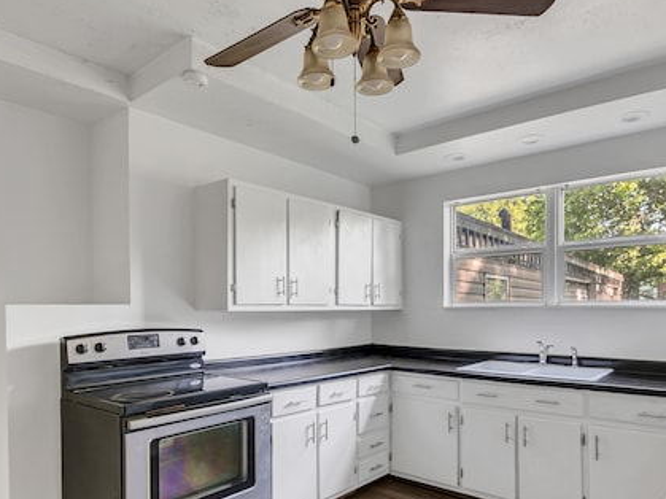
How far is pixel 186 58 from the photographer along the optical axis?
8.10 ft

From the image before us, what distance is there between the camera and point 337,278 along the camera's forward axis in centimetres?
367

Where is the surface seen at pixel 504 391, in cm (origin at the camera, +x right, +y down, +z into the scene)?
(108, 90, 308)

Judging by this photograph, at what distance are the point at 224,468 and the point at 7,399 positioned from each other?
3.49 ft

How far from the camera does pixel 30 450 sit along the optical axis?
2347 millimetres

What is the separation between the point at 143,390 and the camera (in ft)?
7.63

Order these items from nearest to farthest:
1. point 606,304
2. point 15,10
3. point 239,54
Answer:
point 239,54, point 15,10, point 606,304

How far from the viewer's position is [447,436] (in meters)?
3.30

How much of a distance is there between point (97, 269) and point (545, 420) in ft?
9.41

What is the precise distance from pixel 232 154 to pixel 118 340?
1.51 m

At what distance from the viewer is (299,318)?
3.81 m

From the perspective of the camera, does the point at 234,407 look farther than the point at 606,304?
No

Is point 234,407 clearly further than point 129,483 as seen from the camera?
Yes

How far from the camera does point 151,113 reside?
9.85 ft

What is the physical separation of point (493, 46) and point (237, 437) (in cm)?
232

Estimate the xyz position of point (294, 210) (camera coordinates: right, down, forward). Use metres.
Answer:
(-0.26, -0.26, 3.36)

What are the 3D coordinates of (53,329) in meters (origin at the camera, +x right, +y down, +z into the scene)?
(-1.39, 0.40, 2.45)

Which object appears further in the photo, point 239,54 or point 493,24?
point 493,24

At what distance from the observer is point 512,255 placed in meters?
3.89

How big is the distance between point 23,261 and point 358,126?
86.2 inches

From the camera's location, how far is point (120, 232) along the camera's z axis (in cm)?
291

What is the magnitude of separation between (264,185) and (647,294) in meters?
2.70

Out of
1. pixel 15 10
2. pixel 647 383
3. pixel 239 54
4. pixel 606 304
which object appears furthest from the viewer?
pixel 606 304
